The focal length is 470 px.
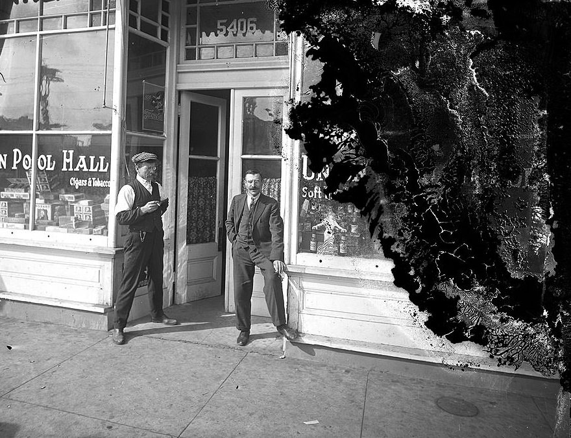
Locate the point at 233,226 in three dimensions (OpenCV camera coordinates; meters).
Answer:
(-0.54, 0.07, 4.88)

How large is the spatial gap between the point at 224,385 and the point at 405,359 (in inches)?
61.0

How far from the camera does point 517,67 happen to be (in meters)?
3.49

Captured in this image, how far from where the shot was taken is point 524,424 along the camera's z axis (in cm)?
341

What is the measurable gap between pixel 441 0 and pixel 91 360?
425 cm

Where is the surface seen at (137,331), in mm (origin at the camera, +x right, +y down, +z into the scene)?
(-1567, 1193, 4988)

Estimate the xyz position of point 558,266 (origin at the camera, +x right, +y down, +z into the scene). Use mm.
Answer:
(2034, 353, 3518)

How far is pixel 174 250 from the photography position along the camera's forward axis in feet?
18.8

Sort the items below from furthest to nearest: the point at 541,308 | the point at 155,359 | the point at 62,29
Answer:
1. the point at 62,29
2. the point at 155,359
3. the point at 541,308

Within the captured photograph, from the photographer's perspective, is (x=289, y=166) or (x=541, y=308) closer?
(x=541, y=308)

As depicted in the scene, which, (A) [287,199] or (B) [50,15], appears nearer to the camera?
(A) [287,199]

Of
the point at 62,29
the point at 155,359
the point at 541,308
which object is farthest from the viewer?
the point at 62,29

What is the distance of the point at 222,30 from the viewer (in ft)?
17.4

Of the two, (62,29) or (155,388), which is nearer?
(155,388)

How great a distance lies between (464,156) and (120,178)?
3.42m

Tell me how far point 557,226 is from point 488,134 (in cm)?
84

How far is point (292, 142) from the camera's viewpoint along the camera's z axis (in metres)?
4.30

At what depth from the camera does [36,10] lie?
17.6 ft

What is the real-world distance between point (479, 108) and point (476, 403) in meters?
2.29

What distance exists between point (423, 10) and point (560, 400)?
3174 millimetres

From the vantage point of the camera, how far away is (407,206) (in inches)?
152

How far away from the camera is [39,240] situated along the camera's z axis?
5312mm

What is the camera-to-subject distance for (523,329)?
3.67 meters
